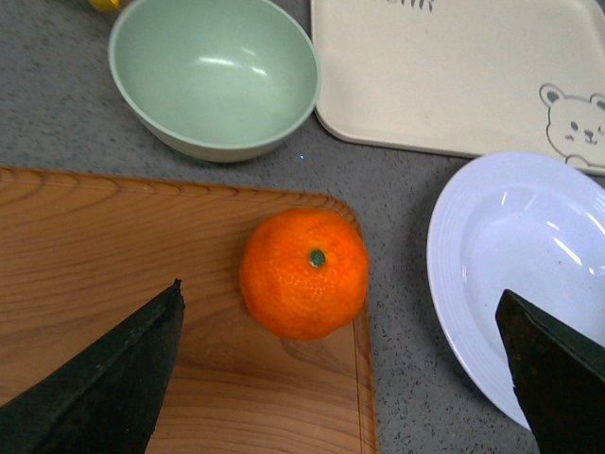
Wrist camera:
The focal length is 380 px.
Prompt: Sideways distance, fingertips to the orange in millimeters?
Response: left: 9 mm

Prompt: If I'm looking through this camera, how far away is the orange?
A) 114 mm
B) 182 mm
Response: B

